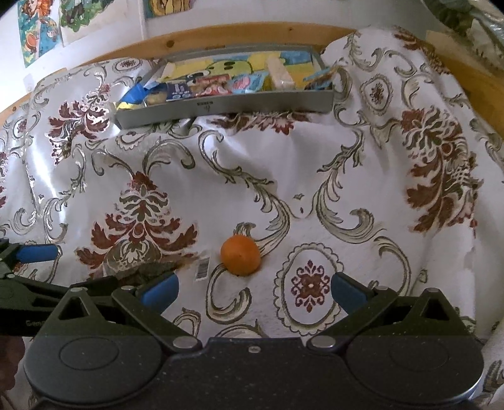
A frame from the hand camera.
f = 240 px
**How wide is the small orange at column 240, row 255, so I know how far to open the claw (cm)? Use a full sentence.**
The breadth of the small orange at column 240, row 255 is about 3.5 centimeters.

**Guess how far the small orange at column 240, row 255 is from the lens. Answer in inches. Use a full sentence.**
Relative to the camera, the small orange at column 240, row 255 sits at a depth of 8.2 inches.

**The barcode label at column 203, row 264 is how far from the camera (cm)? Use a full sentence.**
Along the camera's viewing axis, the barcode label at column 203, row 264 is 21.9 centimeters out.

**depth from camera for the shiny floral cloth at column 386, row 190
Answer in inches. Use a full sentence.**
The distance between the lens and the shiny floral cloth at column 386, row 190 is 9.5 inches.

